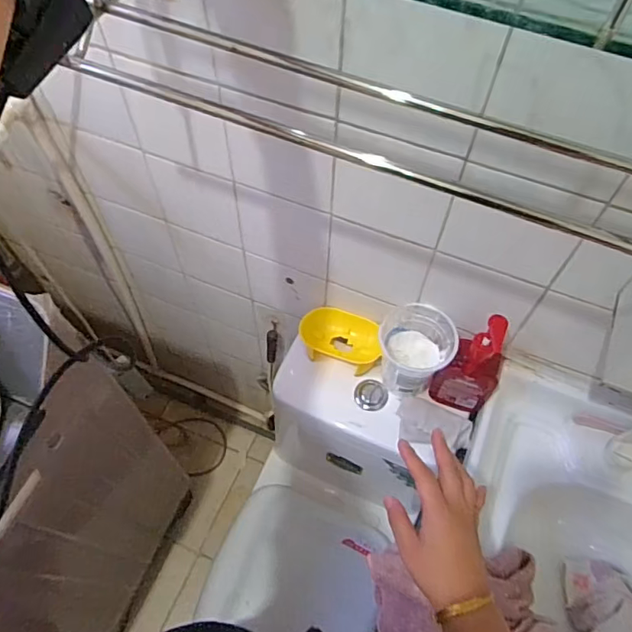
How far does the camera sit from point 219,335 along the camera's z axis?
129.5 centimetres

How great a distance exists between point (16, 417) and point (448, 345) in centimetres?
61.2

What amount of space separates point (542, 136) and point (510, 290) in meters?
0.24

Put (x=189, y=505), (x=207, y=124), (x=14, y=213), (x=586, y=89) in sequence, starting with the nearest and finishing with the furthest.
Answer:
(x=586, y=89)
(x=207, y=124)
(x=14, y=213)
(x=189, y=505)

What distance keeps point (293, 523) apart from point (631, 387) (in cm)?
72.3

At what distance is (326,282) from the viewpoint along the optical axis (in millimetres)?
881

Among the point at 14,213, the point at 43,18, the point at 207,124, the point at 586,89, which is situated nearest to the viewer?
the point at 43,18

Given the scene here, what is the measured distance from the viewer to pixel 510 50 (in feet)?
1.55

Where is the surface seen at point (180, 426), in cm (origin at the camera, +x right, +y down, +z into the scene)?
(-44.5, 36.4, 167.6)

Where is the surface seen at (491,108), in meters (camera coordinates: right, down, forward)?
(0.173, -0.203, 0.522)

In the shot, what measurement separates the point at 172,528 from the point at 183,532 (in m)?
0.06

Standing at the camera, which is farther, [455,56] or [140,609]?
[140,609]

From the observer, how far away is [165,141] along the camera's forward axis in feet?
2.52

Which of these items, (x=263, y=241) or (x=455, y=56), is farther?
(x=263, y=241)

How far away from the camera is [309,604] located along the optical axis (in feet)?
3.25

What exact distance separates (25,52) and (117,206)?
2.429 ft

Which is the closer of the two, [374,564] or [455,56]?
[455,56]

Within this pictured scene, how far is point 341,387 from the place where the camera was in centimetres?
92.1

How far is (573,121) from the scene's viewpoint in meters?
0.50

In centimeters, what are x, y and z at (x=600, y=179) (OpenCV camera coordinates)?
(28.8, -13.7, 53.1)

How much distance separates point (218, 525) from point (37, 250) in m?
0.91

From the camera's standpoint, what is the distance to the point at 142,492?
1.28 m

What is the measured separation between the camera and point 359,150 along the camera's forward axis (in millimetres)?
628
